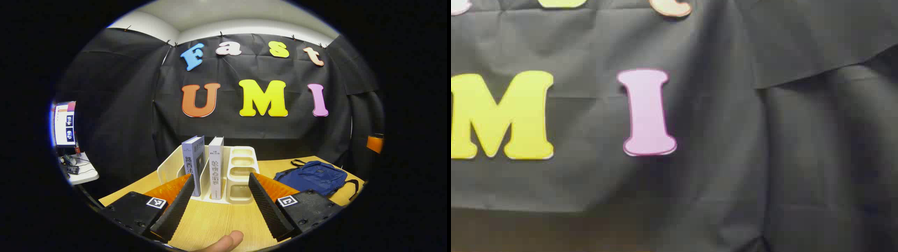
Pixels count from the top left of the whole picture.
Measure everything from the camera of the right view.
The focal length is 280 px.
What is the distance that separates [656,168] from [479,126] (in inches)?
23.44

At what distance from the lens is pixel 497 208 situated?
0.634 metres

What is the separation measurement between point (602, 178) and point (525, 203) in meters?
0.254

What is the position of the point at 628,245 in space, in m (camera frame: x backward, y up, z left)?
(-0.794, -0.435, 0.123)

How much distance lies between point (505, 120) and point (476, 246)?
477 millimetres

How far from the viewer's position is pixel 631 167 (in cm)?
82.7

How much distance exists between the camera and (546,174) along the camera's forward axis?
2.370 ft

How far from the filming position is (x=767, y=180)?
0.970 metres

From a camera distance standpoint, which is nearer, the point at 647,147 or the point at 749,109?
the point at 647,147

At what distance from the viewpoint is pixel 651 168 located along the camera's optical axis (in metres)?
0.852

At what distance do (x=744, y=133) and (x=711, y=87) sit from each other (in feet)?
0.711

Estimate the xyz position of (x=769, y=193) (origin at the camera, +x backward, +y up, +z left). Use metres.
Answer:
(-0.945, -0.260, -0.378)

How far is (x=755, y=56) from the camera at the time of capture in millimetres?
1043

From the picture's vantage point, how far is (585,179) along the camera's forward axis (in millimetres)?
765

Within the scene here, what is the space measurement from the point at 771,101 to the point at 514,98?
2.997 ft

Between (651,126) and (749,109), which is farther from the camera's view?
(749,109)

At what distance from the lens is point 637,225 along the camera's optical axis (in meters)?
0.813

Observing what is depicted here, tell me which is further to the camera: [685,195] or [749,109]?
[749,109]

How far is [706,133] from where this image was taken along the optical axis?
3.091 ft

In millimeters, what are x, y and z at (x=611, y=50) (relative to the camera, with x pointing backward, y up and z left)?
(-900, 301, 203)

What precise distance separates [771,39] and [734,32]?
17.0 cm
